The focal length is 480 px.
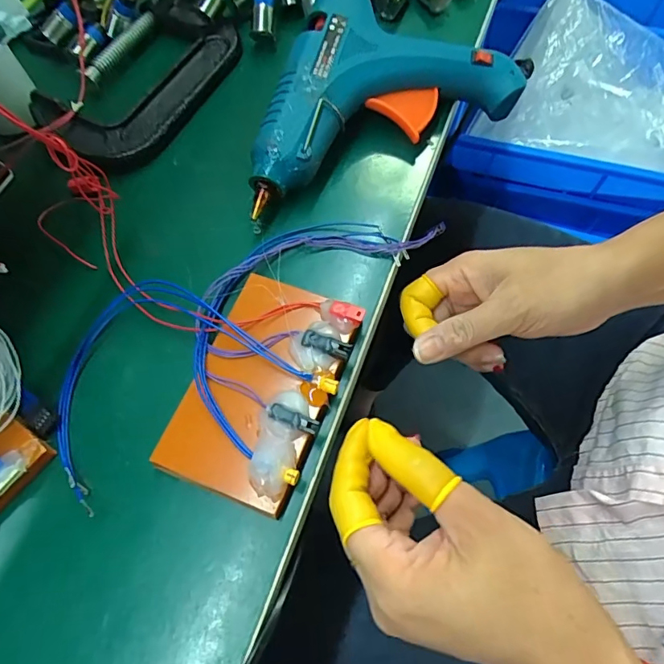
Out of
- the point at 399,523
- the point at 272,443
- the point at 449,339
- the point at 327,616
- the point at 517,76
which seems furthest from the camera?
the point at 327,616

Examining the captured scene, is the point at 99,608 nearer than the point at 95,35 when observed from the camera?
Yes

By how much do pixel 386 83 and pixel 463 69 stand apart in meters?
0.053

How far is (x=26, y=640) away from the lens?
22.2 centimetres

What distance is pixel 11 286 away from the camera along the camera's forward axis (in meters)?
0.300

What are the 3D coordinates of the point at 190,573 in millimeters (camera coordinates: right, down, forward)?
(-69, 117, 234)

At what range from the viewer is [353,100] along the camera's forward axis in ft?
1.054

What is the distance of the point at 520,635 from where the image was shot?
191 millimetres

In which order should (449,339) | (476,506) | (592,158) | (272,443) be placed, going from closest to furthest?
(476,506)
(272,443)
(449,339)
(592,158)

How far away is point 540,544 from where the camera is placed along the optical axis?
209 mm

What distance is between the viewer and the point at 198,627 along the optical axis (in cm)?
22.3

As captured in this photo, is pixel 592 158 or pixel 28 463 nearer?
pixel 28 463

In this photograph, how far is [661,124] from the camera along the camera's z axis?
0.697 meters

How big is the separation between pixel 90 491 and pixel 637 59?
865mm

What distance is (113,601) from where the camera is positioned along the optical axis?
229mm

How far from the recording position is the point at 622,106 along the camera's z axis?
700mm

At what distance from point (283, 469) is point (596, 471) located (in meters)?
0.258

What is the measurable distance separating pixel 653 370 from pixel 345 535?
301 millimetres

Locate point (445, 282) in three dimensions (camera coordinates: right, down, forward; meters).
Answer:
(0.074, -0.032, 0.312)

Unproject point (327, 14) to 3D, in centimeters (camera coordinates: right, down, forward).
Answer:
(-0.3, -21.3, 32.4)

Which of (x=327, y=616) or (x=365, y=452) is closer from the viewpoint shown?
(x=365, y=452)

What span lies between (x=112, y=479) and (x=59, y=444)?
3.6 centimetres

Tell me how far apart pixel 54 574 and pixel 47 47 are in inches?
15.86
